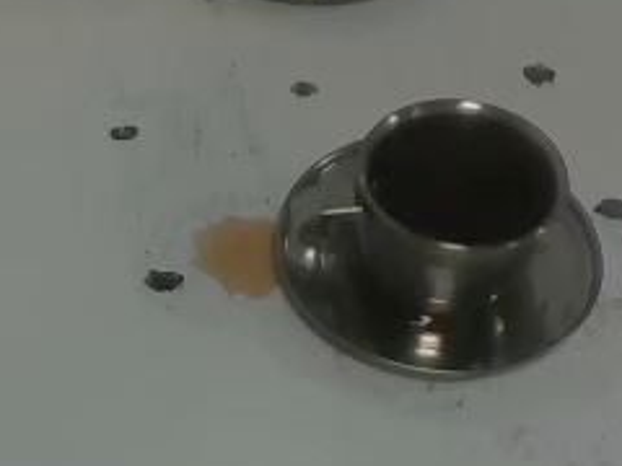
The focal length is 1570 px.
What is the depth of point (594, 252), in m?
0.462
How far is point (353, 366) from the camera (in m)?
0.439
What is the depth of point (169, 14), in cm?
52.2
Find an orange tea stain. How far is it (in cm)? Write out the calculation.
Location: (239, 257)
Edge pixels: (195, 257), (273, 257)
Size in pixels = 273 - 195 = 78 px
Physical size ≈ 2.3 cm
Distance = focal length · physical size / size in pixels = 1570 · 2.3 / 78 = 46.3 cm
